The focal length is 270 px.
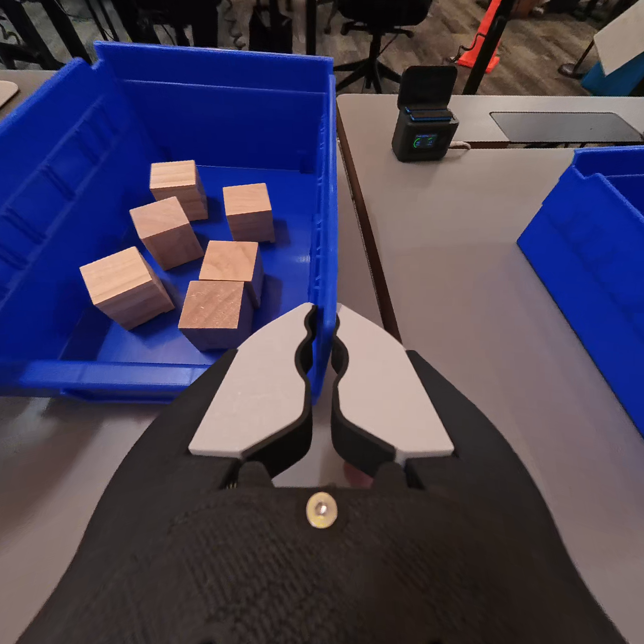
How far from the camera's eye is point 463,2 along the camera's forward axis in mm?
3265

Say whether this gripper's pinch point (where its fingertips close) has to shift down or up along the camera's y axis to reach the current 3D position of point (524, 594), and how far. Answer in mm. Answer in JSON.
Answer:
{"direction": "down", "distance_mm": 48}

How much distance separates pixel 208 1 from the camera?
1312mm

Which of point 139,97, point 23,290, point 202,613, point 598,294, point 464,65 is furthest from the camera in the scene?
point 464,65

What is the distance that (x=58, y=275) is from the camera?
0.201 metres

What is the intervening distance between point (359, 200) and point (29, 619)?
418 millimetres

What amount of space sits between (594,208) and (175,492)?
0.346 m

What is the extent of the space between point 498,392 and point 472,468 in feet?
0.676

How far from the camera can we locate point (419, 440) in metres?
0.066

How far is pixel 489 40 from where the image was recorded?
1502 mm

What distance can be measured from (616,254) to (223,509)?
32.1cm

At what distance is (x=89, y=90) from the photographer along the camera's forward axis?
22.7cm

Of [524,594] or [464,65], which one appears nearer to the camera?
[524,594]

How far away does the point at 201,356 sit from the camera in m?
0.208

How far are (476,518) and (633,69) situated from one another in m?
3.421

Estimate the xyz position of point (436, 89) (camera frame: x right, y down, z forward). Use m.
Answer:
(0.156, -0.317, 0.369)

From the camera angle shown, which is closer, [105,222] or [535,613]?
[535,613]

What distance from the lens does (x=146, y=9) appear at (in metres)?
1.115

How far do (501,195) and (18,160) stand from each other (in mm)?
487

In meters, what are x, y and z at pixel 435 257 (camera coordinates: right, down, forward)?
(0.128, -0.073, 0.305)

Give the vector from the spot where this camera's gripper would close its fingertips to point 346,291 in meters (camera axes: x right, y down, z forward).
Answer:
(0.024, -0.022, 0.119)

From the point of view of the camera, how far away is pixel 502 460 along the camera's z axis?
6.2 centimetres

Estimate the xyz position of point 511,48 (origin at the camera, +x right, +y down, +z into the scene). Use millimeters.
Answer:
(1820, -2631, 2602)

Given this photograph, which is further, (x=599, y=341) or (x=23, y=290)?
(x=599, y=341)

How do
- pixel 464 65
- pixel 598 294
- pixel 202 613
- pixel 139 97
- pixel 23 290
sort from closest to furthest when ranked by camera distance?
pixel 202 613 < pixel 23 290 < pixel 598 294 < pixel 139 97 < pixel 464 65

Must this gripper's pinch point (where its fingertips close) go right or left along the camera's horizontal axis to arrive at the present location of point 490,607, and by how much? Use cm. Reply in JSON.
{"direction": "right", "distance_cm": 2.4}

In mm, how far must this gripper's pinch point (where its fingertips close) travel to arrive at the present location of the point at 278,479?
117
